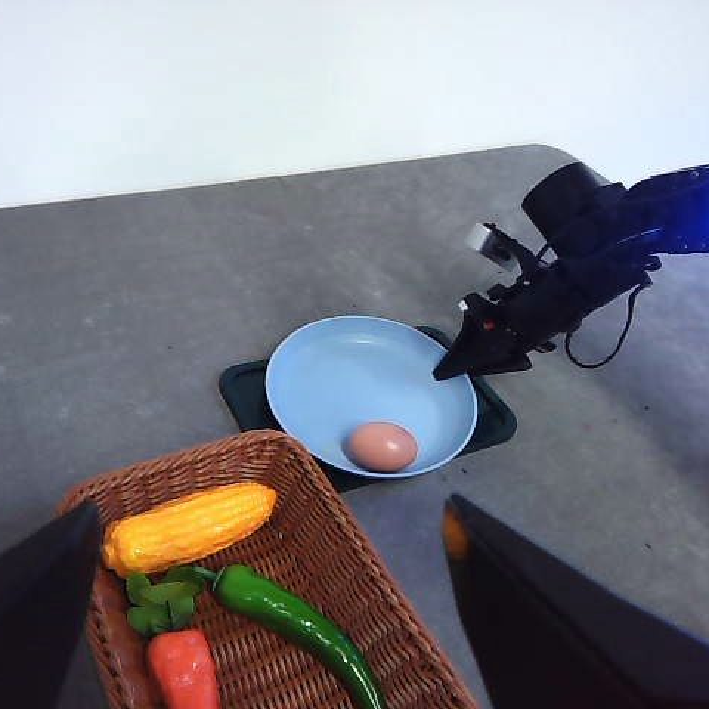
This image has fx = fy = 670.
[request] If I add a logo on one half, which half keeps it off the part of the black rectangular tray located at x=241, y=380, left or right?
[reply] right
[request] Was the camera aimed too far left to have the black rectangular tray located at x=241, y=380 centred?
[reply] no
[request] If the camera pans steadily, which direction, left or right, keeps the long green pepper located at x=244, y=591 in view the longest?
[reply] left
